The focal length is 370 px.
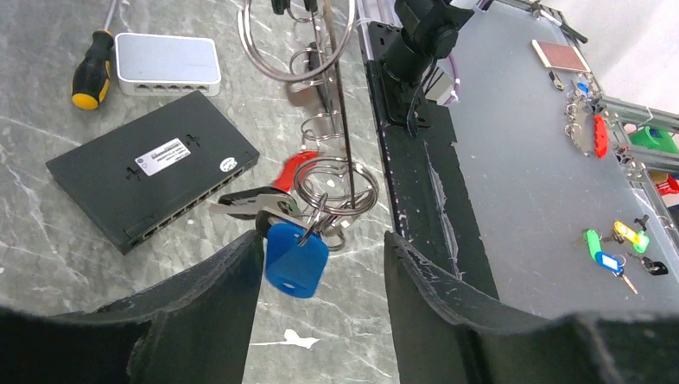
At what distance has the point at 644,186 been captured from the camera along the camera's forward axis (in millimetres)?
688

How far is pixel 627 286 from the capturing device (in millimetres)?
544

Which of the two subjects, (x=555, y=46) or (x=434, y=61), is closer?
(x=434, y=61)

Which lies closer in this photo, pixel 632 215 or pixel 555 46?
pixel 632 215

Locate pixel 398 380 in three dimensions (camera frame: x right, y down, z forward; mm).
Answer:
(58, 185, 364)

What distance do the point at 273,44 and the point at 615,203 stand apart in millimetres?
614

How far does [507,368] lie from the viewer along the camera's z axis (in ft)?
0.159

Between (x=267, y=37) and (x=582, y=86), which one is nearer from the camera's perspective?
(x=267, y=37)

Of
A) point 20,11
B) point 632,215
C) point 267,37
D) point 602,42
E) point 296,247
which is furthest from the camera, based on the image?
point 602,42

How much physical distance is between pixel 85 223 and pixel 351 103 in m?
0.339

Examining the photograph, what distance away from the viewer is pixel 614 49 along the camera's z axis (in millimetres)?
1386

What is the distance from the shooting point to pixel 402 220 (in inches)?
17.79

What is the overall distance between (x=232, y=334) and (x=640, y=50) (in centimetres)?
178.6

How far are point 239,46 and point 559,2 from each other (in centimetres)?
108.1

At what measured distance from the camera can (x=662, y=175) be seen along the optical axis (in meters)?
0.776

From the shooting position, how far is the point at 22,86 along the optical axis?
360mm

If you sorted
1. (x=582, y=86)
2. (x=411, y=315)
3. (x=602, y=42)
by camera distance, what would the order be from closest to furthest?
(x=411, y=315)
(x=582, y=86)
(x=602, y=42)

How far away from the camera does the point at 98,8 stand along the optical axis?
0.432m

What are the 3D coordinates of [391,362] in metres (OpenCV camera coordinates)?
(0.052, 0.170, 0.369)

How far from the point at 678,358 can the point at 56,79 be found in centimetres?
48.6

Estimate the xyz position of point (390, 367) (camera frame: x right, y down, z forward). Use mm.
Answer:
(50, 174, 367)

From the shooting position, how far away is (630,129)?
2.551 feet

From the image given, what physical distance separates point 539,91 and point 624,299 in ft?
1.265
